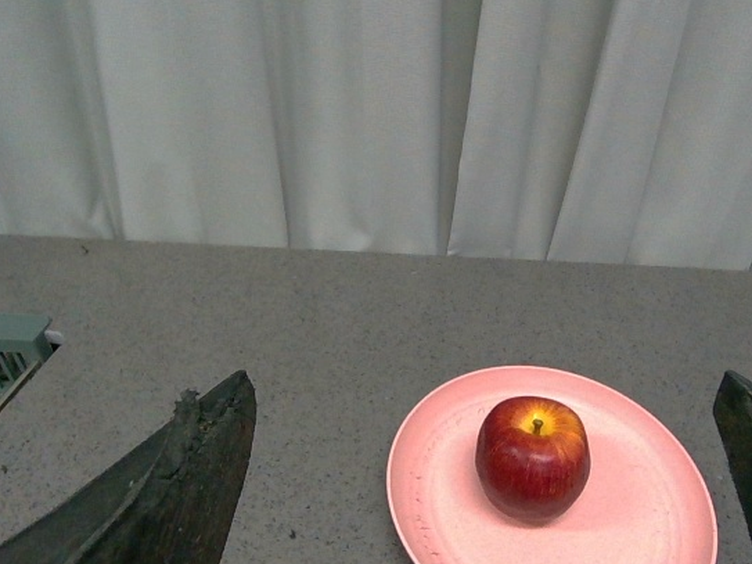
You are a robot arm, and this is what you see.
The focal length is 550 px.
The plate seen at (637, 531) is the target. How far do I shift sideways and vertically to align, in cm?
right: 14 centimeters; down: 27 centimeters
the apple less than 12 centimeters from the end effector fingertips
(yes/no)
no
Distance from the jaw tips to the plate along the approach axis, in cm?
roughly 17 centimeters
